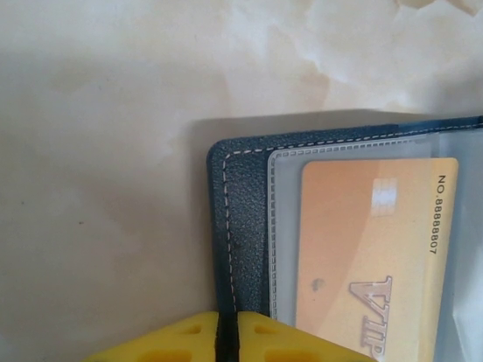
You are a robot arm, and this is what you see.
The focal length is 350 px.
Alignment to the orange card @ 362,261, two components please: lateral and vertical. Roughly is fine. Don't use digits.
four centimetres right; one centimetre up
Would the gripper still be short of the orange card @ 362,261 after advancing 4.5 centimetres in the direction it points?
no
